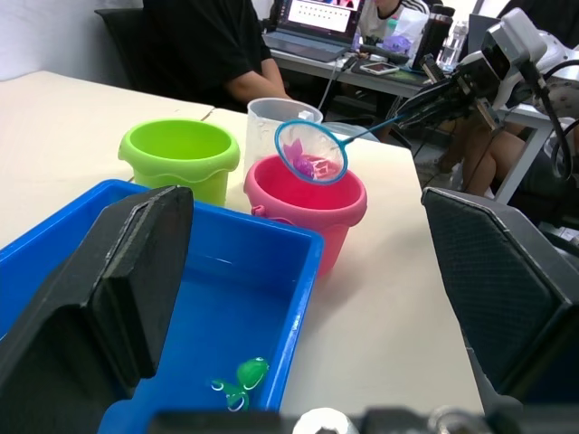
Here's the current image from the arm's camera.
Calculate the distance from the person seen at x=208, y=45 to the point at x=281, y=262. 30.2 inches
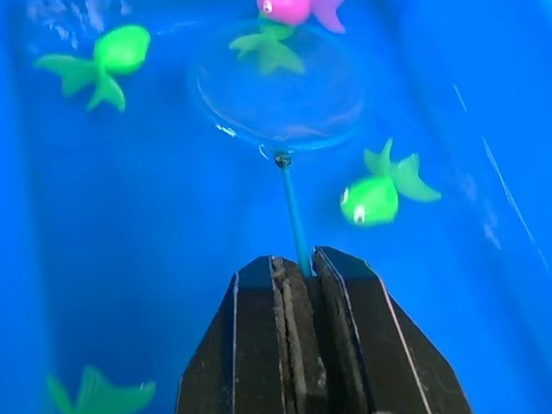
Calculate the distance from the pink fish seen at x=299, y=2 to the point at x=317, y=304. 6.2 inches
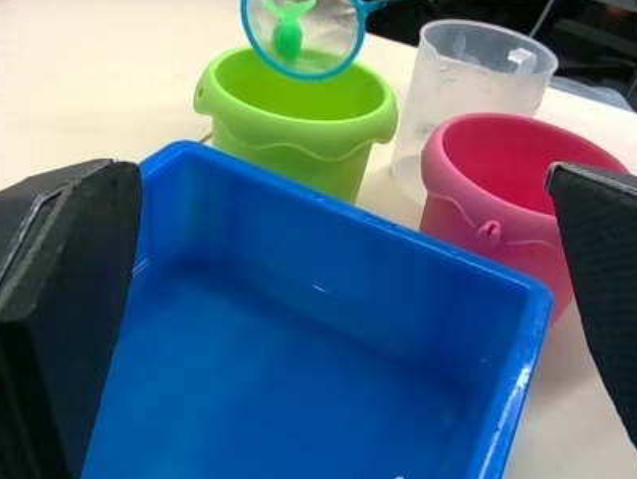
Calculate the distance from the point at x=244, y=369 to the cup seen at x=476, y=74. 9.3 inches
